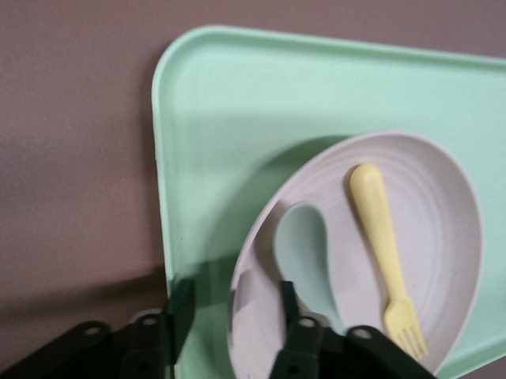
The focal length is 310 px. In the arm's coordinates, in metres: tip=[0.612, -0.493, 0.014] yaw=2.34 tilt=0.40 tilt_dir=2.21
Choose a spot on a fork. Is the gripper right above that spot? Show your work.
Fork: pixel (368, 189)
Spot straight below the gripper: (236, 308)
Gap right in the image ≈ 0.083 m
Gap up in the image ≈ 0.060 m
Image right, in the arm's axes = (cos(yaw), sin(yaw)) = (cos(2.34), sin(2.34)) = (-0.696, 0.718)
Image up, in the arm's axes = (-sin(yaw), cos(yaw)) = (-0.718, -0.696)
Move = gap right × image right + gap up × image up = 0.083 × (-0.696, 0.718) + 0.060 × (-0.718, -0.696) = (-0.101, 0.018) m
Goal = tip + move = (0.612, -0.493) + (-0.101, 0.018) = (0.511, -0.475) m
Distance to move = √((-0.101)² + 0.018²) = 0.103 m
Lined up (within 0.02 m)? 0.103 ≥ 0.02, so no
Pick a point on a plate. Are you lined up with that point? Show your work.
Plate: pixel (436, 217)
Spot straight below the gripper: (236, 308)
Gap right in the image ≈ 0.160 m
Gap up in the image ≈ 0.033 m
Image right, in the arm's axes = (cos(yaw), sin(yaw)) = (cos(2.34), sin(2.34)) = (-0.696, 0.718)
Image up, in the arm's axes = (-sin(yaw), cos(yaw)) = (-0.718, -0.696)
Move = gap right × image right + gap up × image up = 0.160 × (-0.696, 0.718) + 0.033 × (-0.718, -0.696) = (-0.135, 0.092) m
Goal = tip + move = (0.612, -0.493) + (-0.135, 0.092) = (0.477, -0.401) m
Distance to move = √((-0.135)² + 0.092²) = 0.163 m
Lined up (within 0.02 m)? 0.163 ≥ 0.02, so no
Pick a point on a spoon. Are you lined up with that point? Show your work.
Spoon: pixel (301, 230)
Spot straight below the gripper: (236, 308)
Gap right in the image ≈ 0.039 m
Gap up in the image ≈ 0.039 m
Image right, in the arm's axes = (cos(yaw), sin(yaw)) = (cos(2.34), sin(2.34)) = (-0.696, 0.718)
Image up, in the arm's axes = (-sin(yaw), cos(yaw)) = (-0.718, -0.696)
Move = gap right × image right + gap up × image up = 0.039 × (-0.696, 0.718) + 0.039 × (-0.718, -0.696) = (-0.055, 0.001) m
Goal = tip + move = (0.612, -0.493) + (-0.055, 0.001) = (0.557, -0.492) m
Distance to move = √((-0.055)² + 0.001²) = 0.055 m
Lined up (within 0.02 m)? 0.055 ≥ 0.02, so no
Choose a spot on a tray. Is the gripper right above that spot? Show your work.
Tray: pixel (250, 103)
Spot straight below the gripper: (236, 308)
Gap right in the image ≈ 0.014 m
Gap up in the image ≈ 0.110 m
Image right, in the arm's axes = (cos(yaw), sin(yaw)) = (cos(2.34), sin(2.34)) = (-0.696, 0.718)
Image up, in the arm's axes = (-sin(yaw), cos(yaw)) = (-0.718, -0.696)
Move = gap right × image right + gap up × image up = 0.014 × (-0.696, 0.718) + 0.110 × (-0.718, -0.696) = (-0.089, -0.067) m
Goal = tip + move = (0.612, -0.493) + (-0.089, -0.067) = (0.523, -0.560) m
Distance to move = √((-0.089)² + (-0.067)²) = 0.111 m
Lined up (within 0.02 m)? 0.111 ≥ 0.02, so no
